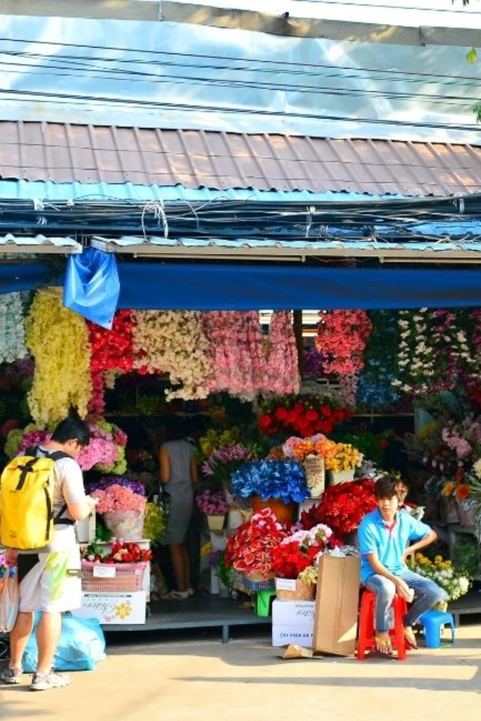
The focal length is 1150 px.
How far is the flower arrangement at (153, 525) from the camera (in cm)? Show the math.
Opposite edges: (156, 501), (153, 544)
Physical size ≈ 39.2 cm
Size in pixels = √((156 − 153)² + (544 − 501)²) = 43 px
Distance from the camera = focal length × physical size / size in pixels = 1150 × 39.2 / 43 = 1048.4 cm
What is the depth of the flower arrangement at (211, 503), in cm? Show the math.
Opposite edges: (196, 501), (227, 501)
Physical size ≈ 30.3 cm
Size in pixels = 227 − 196 = 31 px
Distance from the camera = focal length × physical size / size in pixels = 1150 × 30.3 / 31 = 1124.0 cm
